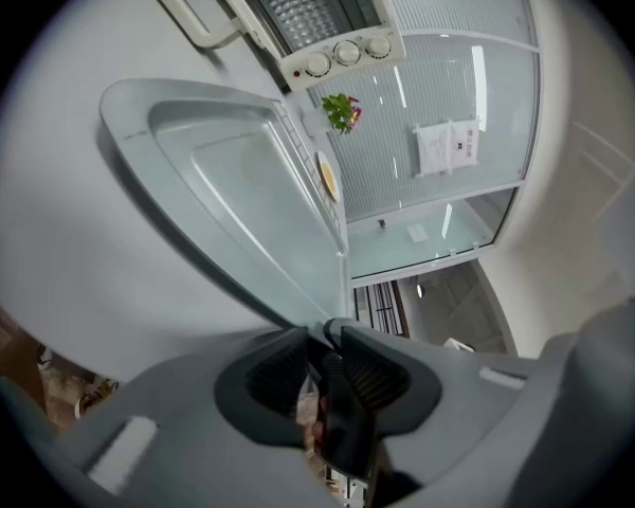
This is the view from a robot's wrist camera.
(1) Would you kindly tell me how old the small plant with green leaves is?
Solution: I'm sorry, but the plant's age can't be told from the photo.
(2) how much behind the paper notice located at <447, 146> is pixel <398, 195>
Use a full sentence.
Solution: The camera's distance to pixel <398, 195> is greater than its distance to the paper notice located at <447, 146> by 13.2 in.
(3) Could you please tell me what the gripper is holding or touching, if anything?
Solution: The corner of the pale tray
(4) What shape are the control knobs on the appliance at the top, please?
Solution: Round
